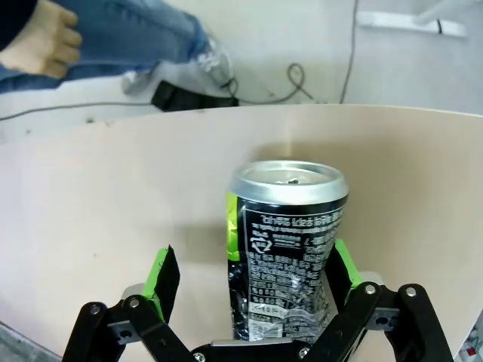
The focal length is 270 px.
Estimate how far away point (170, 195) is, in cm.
14.6
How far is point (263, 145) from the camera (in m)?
0.133
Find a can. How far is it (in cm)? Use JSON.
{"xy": [285, 204], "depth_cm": 9.1}
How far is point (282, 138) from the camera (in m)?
0.131
